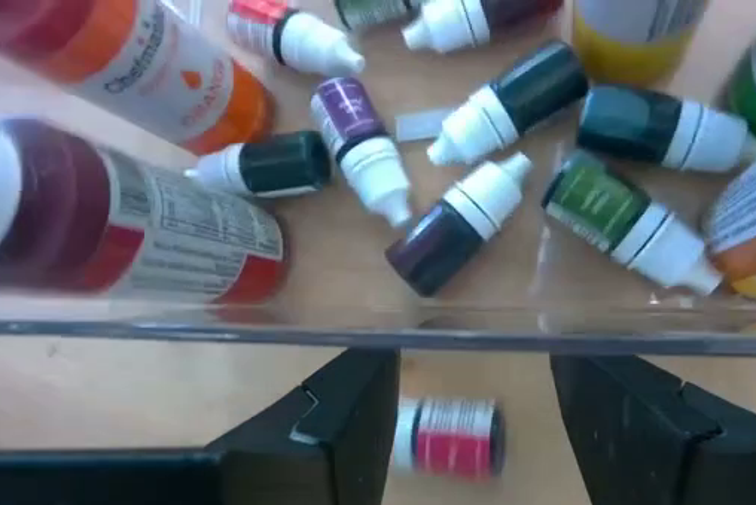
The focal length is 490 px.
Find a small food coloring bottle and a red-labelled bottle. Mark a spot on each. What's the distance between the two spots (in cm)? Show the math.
Small food coloring bottle: at (427, 258), depth ≈ 13.6 cm
Red-labelled bottle: at (93, 224), depth ≈ 9.9 cm
Gap across the image ≈ 6.8 cm
Depth gap = 13.6 − 9.9 = 3.7 cm
Straight-line distance = √(gap across the image² + depth gap²) = √(6.8² + 3.7²) = 7.7 cm
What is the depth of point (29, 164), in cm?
9.2
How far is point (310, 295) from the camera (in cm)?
16.6
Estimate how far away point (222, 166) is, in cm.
15.2
